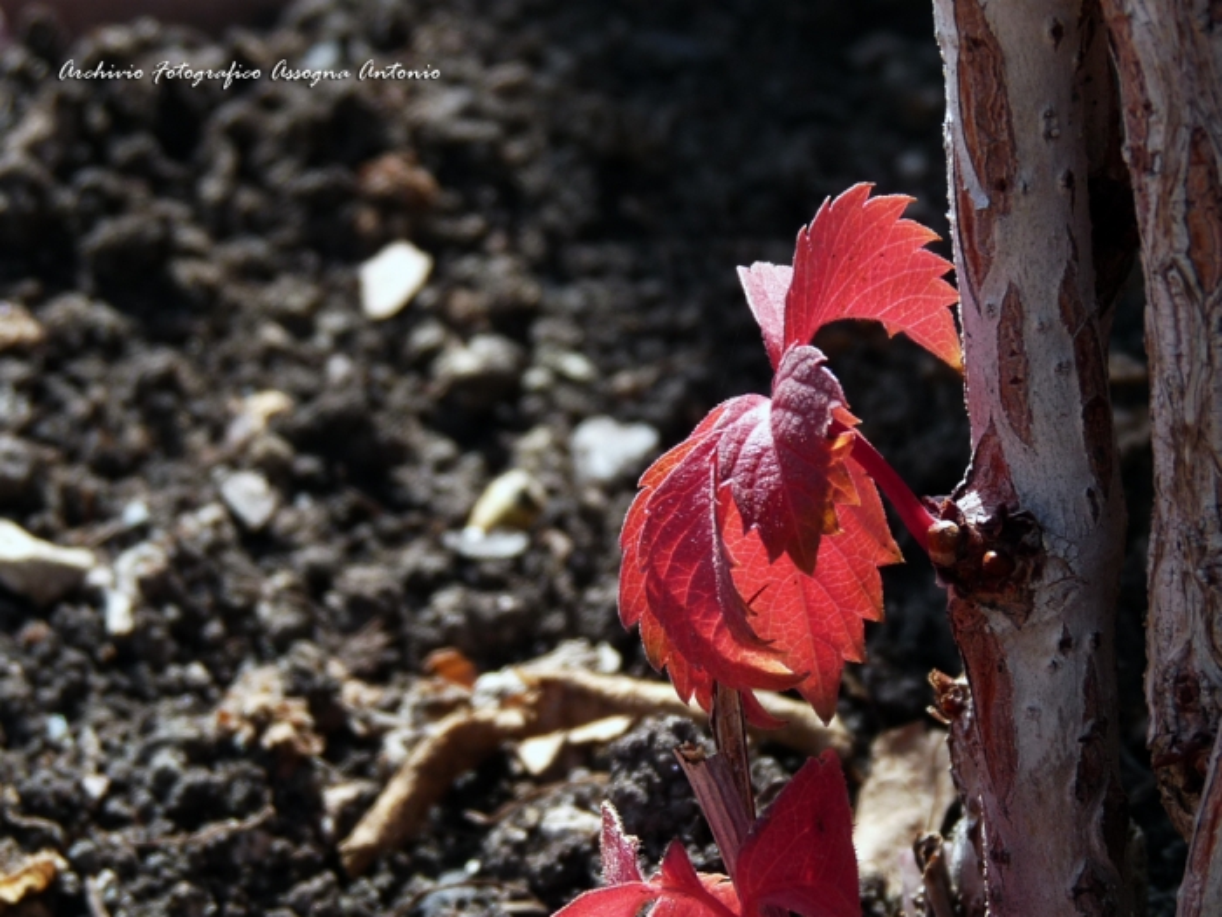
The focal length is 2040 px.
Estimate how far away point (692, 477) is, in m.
0.23
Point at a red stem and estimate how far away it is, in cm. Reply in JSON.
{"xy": [891, 486], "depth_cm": 23.3}
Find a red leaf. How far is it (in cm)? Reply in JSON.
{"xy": [782, 479], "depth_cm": 22.3}
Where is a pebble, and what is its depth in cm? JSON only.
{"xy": [479, 365], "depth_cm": 40.2}
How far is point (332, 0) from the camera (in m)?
0.49
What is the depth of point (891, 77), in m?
0.46
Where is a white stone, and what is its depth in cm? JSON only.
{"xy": [610, 449], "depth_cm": 38.9}
